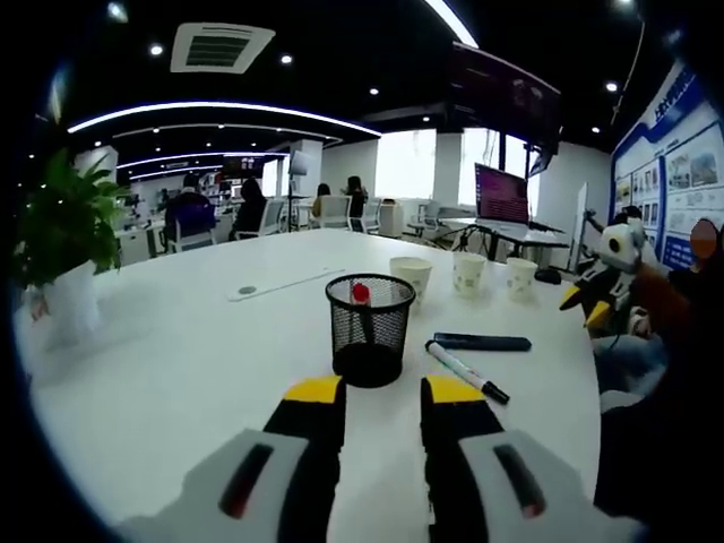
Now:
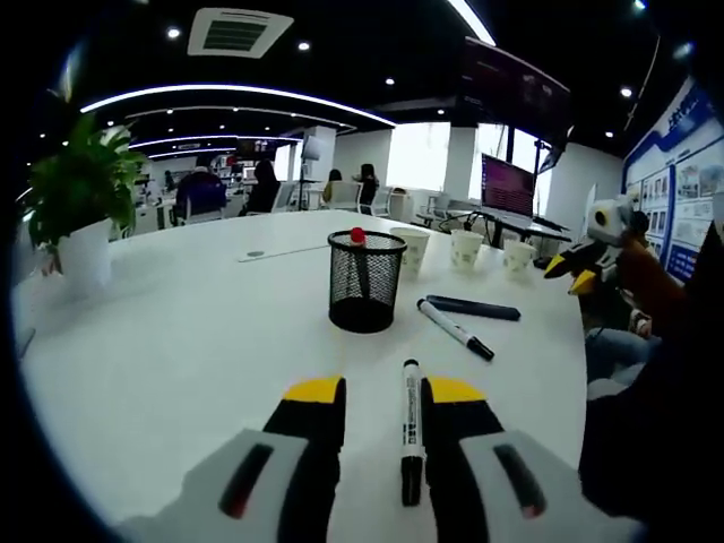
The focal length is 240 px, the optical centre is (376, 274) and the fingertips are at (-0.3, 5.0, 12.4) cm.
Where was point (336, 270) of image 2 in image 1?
[337, 320]
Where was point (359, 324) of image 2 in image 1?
[366, 378]
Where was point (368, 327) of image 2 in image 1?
[376, 382]
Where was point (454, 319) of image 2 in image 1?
[465, 361]
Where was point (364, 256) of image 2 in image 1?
[369, 313]
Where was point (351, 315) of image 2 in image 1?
[356, 365]
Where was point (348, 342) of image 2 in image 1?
[356, 394]
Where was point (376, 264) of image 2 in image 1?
[383, 320]
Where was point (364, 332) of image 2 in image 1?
[372, 386]
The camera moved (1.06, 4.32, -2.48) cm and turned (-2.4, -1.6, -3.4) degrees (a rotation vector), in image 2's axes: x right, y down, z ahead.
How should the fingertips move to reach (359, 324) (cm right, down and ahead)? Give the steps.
Same point in image 1: (366, 378)
Lens distortion: too large to triangulate
Estimated depth ≈ 26.1 cm
Right of the camera ≈ -2.0 cm
Down from the camera ≈ 5.5 cm
From the fingertips = (right, down, depth) - fingertips = (-2.0, 5.5, 26.1) - (-0.3, 5.0, 12.4) = (-1.7, 0.5, 13.7) cm
Between the fingers? no
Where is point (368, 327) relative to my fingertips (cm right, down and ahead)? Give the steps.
Same point in image 1: (376, 382)
Lens distortion: too large to triangulate
Estimated depth ≈ 26.4 cm
Right of the camera = (x - centre x) × depth / focal length = (368 - 376) × 26.4 / 240 = -0.9 cm
Down from the camera = (y - centre y) × depth / focal length = (327 - 274) × 26.4 / 240 = 5.8 cm
From the fingertips = (right, down, depth) - fingertips = (-0.9, 5.8, 26.4) - (-0.3, 5.0, 12.4) = (-0.6, 0.8, 14.0) cm
Between the fingers? no
